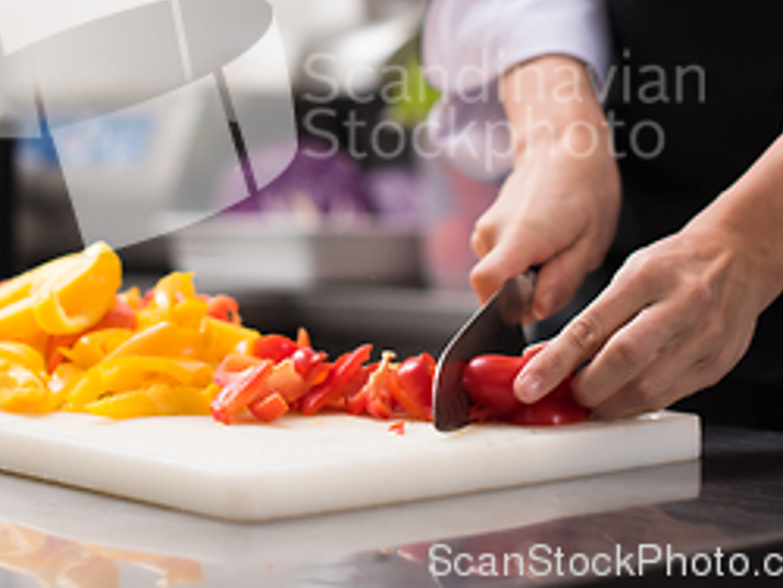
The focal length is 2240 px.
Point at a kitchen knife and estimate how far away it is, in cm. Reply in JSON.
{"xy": [480, 342], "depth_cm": 104.1}
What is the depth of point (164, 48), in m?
1.27
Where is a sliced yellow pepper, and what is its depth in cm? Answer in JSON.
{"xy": [42, 298], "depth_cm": 108.8}
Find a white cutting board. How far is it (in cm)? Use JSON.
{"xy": [220, 458], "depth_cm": 92.8}
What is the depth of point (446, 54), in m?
1.36
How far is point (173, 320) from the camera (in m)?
1.08
